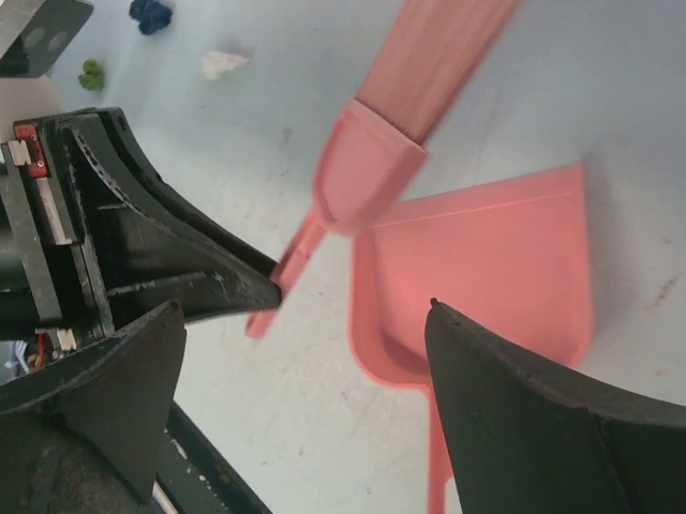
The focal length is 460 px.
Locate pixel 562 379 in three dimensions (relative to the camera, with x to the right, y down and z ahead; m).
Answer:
(0.042, 0.024, 0.092)

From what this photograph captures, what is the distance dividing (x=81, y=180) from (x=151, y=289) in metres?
0.06

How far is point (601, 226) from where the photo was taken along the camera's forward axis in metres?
0.26

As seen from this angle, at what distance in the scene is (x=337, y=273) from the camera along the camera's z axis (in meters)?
0.34

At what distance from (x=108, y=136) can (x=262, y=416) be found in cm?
24.7

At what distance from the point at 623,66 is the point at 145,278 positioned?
0.28m

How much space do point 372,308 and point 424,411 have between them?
0.07 m

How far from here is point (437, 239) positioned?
30.5 centimetres

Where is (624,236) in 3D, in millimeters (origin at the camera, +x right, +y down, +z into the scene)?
(147, -11, 252)

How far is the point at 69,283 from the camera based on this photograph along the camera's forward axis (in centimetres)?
19.3

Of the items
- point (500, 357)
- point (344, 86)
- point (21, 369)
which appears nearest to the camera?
point (500, 357)

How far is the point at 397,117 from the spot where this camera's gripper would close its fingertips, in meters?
0.07

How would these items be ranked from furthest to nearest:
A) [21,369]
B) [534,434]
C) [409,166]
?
1. [21,369]
2. [409,166]
3. [534,434]

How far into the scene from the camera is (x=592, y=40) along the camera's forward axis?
10.69 inches

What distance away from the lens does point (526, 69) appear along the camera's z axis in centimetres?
28.9

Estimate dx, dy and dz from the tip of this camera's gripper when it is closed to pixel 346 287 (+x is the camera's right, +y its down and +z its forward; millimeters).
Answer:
(15, 5, 189)

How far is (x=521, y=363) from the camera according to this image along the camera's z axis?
9.9cm

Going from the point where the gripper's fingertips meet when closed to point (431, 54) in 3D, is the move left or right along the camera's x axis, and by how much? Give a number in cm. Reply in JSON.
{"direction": "right", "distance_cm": 4.1}

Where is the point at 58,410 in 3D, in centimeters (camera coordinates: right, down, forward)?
(-4.4, 2.4, 6.8)

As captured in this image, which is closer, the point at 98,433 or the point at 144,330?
the point at 98,433

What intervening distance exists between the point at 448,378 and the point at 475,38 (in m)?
0.10

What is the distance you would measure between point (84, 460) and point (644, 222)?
26.8cm

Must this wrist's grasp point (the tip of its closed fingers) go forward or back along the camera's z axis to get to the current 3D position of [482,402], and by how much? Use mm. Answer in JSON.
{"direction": "back", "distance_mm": 49}

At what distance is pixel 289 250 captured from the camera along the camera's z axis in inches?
8.96

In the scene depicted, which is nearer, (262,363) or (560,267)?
(560,267)

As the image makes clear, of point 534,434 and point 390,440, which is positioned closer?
point 534,434

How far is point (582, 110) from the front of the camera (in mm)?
270
